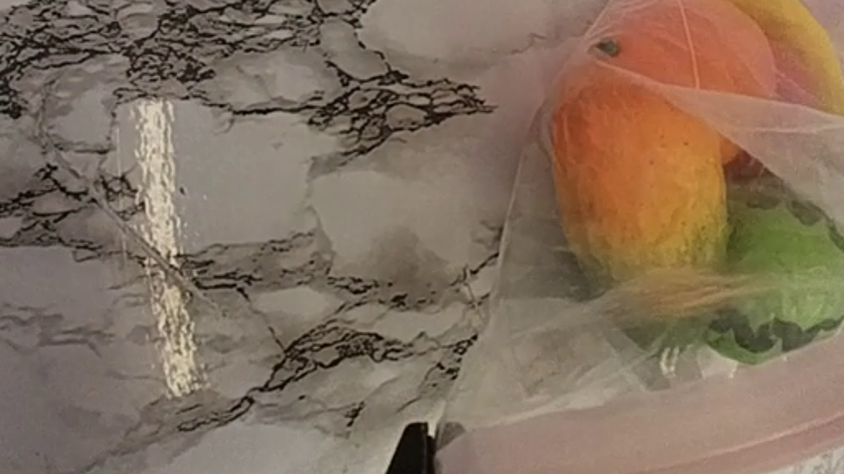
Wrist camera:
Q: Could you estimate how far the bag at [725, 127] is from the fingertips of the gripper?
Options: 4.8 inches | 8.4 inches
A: 4.8 inches
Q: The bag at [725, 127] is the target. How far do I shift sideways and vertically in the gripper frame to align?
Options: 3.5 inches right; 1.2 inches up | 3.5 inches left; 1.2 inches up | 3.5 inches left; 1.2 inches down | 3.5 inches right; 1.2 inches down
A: 3.5 inches right; 1.2 inches up
